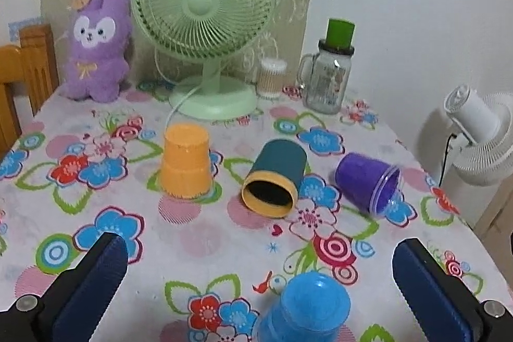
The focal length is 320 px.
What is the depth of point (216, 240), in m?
0.35
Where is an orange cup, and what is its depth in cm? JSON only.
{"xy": [185, 160], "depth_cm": 36.7}
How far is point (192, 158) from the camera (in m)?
0.37
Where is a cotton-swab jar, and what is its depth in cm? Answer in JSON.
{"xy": [273, 77], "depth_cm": 65.1}
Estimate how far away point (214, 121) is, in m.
0.57
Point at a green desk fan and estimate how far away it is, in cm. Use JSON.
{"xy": [205, 14], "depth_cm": 42.9}
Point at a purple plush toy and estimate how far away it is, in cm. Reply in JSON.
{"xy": [97, 46], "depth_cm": 53.2}
